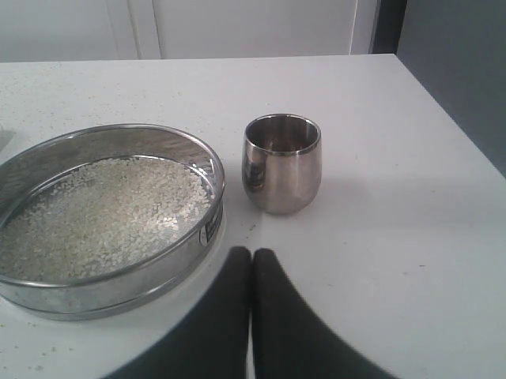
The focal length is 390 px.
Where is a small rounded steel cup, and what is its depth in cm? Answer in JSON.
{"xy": [281, 163], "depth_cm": 32.2}
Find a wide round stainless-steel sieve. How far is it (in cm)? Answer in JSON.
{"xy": [157, 276], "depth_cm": 27.9}
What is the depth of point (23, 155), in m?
0.38
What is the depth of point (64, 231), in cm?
35.6
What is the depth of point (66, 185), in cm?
40.6
